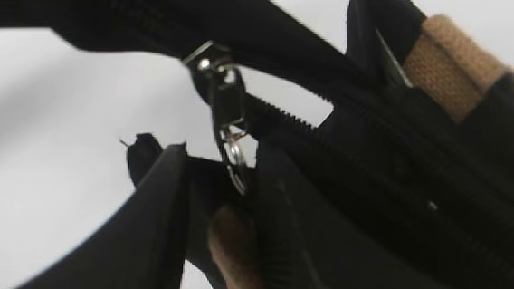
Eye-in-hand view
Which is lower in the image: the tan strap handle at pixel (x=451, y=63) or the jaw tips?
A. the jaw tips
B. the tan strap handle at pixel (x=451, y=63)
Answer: A
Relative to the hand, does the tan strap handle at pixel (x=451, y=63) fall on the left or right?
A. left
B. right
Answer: B
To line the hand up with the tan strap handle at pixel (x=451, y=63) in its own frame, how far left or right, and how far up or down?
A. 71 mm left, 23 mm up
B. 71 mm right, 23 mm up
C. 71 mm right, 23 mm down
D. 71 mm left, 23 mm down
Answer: B
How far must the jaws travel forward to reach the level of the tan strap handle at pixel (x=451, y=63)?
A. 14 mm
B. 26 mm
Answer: B
